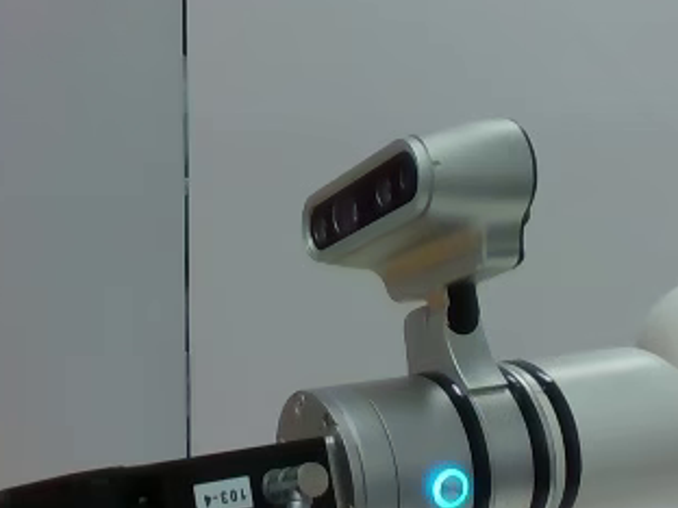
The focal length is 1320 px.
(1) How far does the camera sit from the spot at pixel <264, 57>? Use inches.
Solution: 36.4
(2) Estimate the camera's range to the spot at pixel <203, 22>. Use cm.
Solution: 93.6
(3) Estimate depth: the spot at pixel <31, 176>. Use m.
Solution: 0.773
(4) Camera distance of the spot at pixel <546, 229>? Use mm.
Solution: 872
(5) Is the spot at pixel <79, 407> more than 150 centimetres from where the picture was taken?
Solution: No.
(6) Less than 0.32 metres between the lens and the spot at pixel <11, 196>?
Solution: No.
